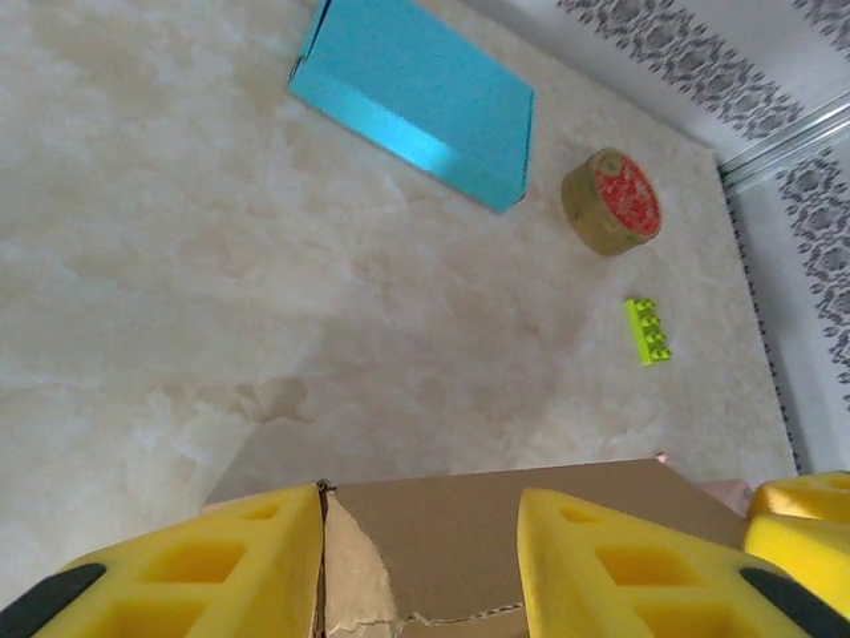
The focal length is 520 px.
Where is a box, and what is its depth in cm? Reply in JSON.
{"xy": [381, 67], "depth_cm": 38.2}
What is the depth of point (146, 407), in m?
0.257
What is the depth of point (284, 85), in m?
0.368
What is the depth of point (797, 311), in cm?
67.5
